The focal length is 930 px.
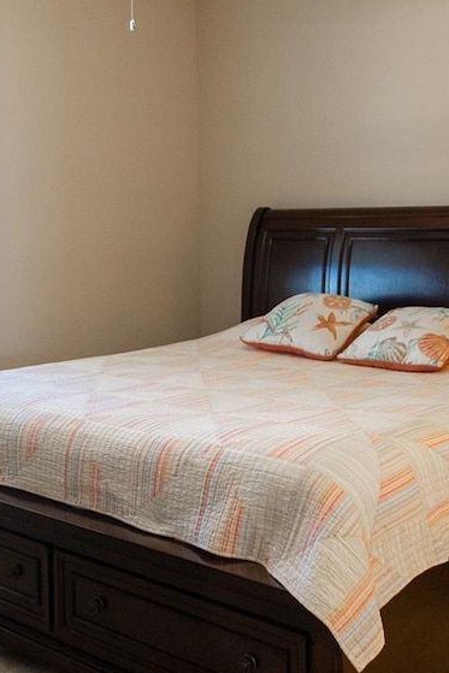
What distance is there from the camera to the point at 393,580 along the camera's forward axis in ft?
7.38

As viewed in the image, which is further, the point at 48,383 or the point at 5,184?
the point at 5,184

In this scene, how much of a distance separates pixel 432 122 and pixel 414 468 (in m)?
2.33

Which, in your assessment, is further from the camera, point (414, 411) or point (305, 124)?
point (305, 124)

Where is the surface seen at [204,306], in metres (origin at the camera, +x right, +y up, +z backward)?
(-0.12, 0.18, -5.36)

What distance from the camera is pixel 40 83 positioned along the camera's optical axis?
4.36 metres

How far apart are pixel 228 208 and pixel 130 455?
284cm

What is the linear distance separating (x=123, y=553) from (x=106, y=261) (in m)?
2.50

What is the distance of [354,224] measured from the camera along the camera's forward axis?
438cm

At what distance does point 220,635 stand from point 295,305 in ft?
6.74

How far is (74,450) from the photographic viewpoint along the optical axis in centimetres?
267

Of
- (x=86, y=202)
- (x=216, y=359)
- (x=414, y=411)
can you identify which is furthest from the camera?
(x=86, y=202)

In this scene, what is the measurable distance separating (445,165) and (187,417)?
2161mm

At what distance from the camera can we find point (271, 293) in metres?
4.68

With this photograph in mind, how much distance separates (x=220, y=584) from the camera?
2292mm

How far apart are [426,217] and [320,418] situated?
175 cm

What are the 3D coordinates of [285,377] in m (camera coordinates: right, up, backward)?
(0.23, -0.15, -3.49)

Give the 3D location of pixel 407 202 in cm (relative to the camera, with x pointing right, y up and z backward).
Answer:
(87, 64, -439)

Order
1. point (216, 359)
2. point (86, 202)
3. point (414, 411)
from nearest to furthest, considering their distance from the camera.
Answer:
point (414, 411) < point (216, 359) < point (86, 202)

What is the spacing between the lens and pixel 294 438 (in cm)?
242

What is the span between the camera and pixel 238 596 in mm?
2273

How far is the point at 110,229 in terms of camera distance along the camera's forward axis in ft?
15.7
